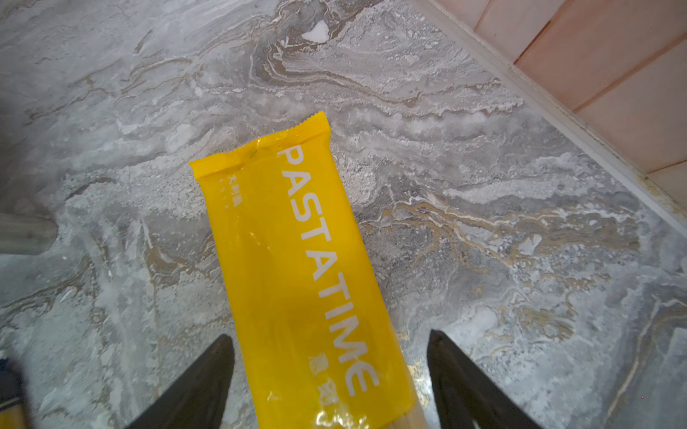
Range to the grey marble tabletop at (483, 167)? About 16.0 centimeters
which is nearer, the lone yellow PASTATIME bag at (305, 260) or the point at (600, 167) The lone yellow PASTATIME bag at (305, 260)
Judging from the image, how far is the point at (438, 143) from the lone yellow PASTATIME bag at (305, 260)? About 11.7 centimeters
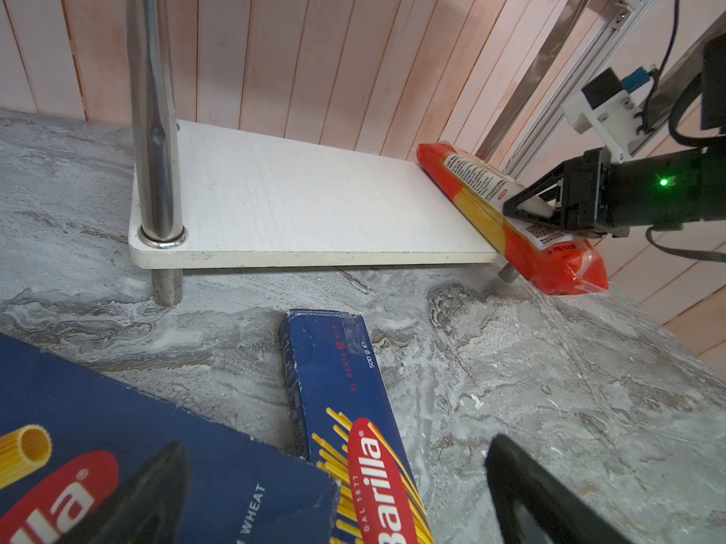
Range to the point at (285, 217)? About 27.3 centimeters
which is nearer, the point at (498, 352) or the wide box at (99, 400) The wide box at (99, 400)
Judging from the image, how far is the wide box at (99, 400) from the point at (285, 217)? About 18.5 centimeters
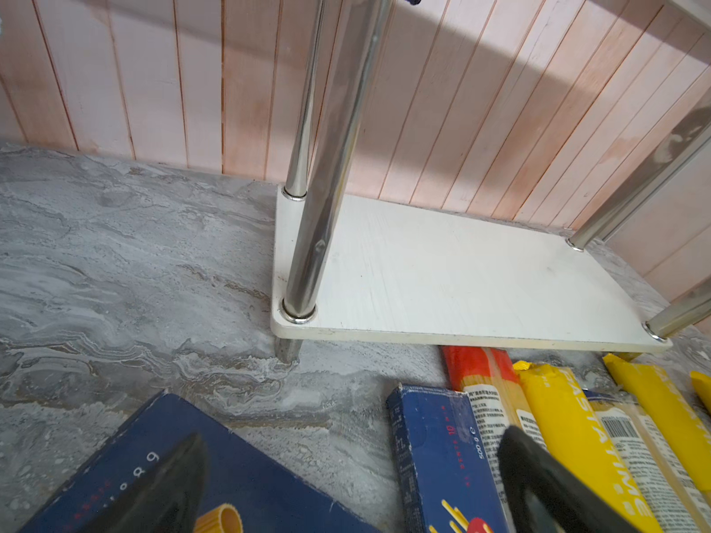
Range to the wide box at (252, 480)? About 15.5 centimeters
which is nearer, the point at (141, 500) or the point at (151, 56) The point at (141, 500)
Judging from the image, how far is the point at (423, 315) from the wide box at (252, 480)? About 18.5 centimeters
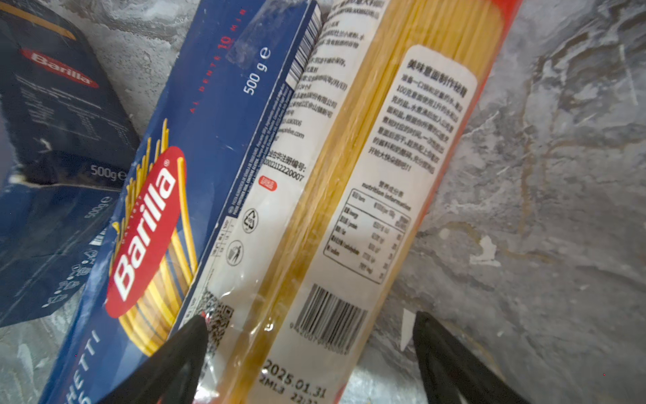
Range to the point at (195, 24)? About 12.6 centimeters
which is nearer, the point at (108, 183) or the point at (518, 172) The point at (518, 172)
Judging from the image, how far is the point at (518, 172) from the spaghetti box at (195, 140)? About 15.3 centimeters
